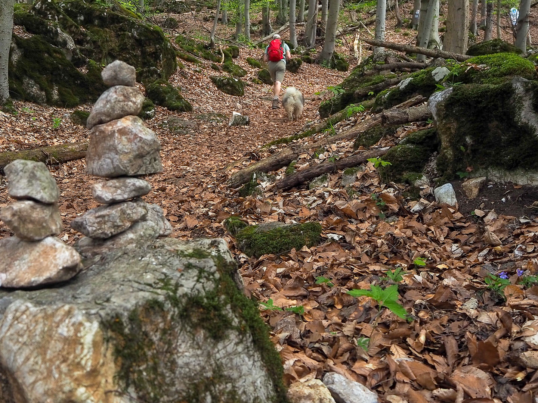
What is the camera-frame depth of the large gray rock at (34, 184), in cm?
250.8
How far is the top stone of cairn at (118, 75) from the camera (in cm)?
326.0
